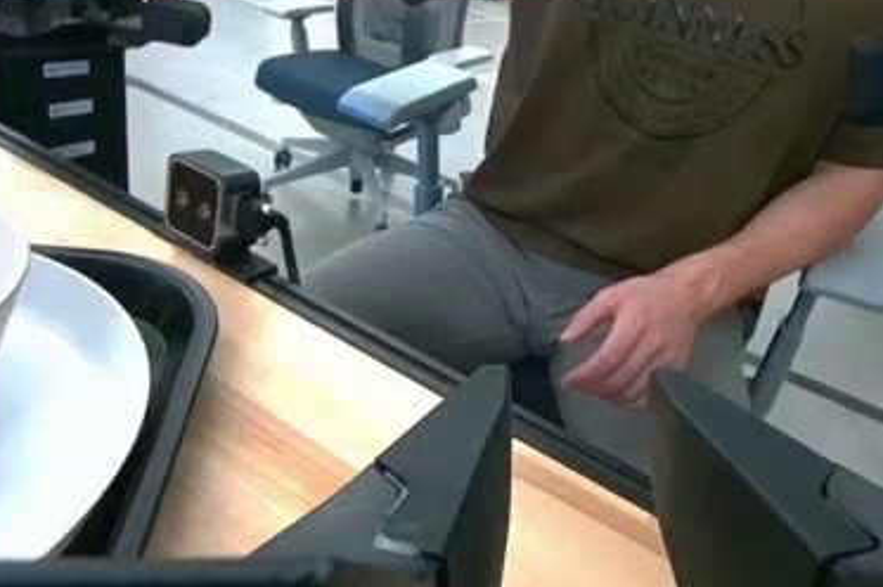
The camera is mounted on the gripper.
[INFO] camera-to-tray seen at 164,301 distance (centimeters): 36.0
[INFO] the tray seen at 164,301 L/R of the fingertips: left
